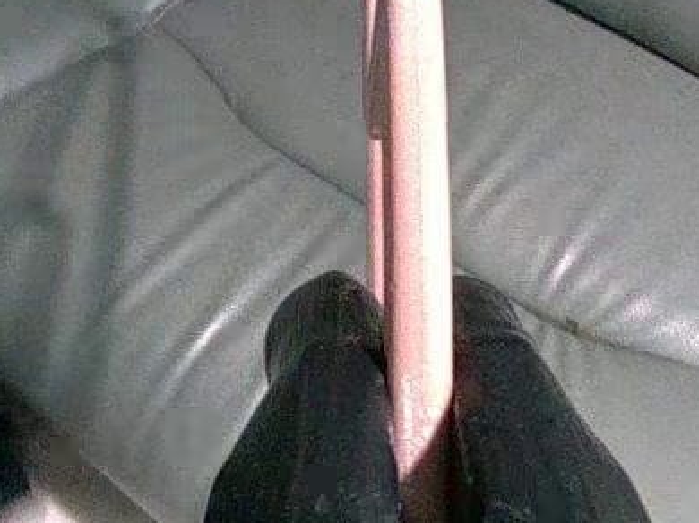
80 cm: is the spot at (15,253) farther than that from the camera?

No.

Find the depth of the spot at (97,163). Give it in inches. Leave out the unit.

17.8

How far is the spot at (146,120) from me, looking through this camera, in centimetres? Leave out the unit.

48.7

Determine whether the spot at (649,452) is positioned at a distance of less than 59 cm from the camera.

Yes.

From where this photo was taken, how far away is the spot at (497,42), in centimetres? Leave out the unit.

59.4

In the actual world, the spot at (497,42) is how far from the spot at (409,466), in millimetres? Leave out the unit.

577

